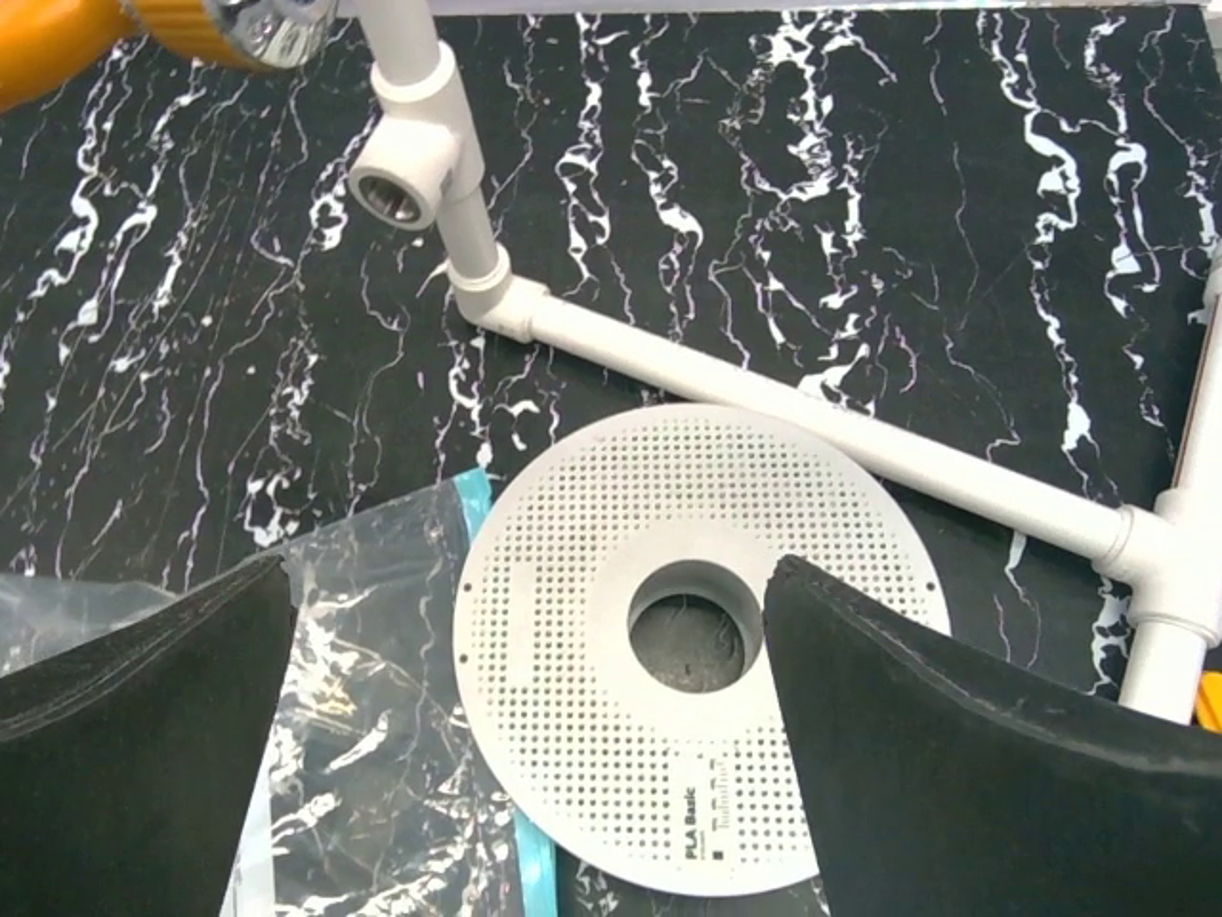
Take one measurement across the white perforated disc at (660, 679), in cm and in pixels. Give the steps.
True span ≈ 19.8 cm
Opposite edges: (569, 846), (798, 428)
Span in pixels = √((798 − 569)² + (846 − 428)²) = 477 px
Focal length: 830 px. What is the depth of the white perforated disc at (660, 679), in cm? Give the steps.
Distance = focal length × true span / span in pixels = 830 × 19.8 / 477 = 34.5 cm
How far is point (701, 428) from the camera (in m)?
0.370
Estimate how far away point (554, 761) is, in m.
0.323
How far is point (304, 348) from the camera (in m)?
0.486
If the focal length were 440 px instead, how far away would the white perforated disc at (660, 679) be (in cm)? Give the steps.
Distance = focal length × true span / span in pixels = 440 × 19.8 / 477 = 18.3 cm
